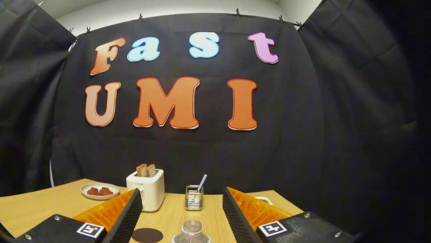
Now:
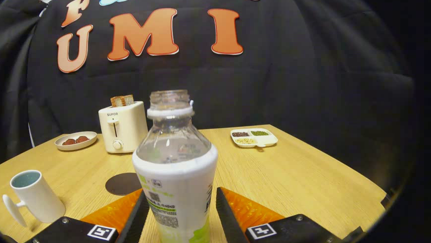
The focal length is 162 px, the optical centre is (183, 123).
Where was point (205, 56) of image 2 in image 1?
[222, 131]
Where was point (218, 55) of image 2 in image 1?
[234, 131]
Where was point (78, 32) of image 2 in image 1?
[107, 87]
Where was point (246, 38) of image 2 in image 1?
[260, 111]
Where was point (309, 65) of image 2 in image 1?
[317, 131]
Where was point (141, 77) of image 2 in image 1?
[163, 146]
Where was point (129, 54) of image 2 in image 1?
[153, 123]
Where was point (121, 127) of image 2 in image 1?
[145, 194]
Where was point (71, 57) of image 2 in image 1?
[99, 111]
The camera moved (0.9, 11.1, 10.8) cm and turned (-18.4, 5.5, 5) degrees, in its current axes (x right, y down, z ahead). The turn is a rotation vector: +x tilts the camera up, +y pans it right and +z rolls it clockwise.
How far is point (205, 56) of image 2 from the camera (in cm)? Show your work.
Same point in image 1: (222, 131)
Lens distortion: too large to triangulate
Depth ≈ 62.5 cm
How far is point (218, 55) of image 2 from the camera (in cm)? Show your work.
Same point in image 1: (234, 131)
Lens distortion: too large to triangulate
Depth ≈ 62.2 cm
